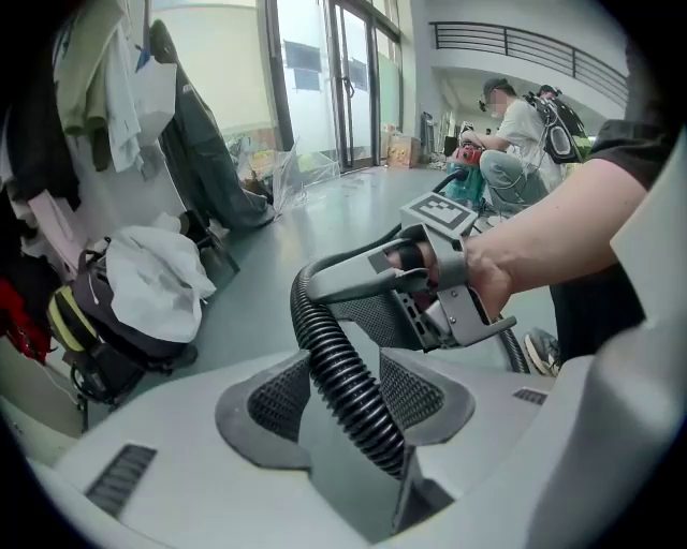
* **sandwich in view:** No
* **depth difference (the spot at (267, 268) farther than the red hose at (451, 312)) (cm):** No red hose visible
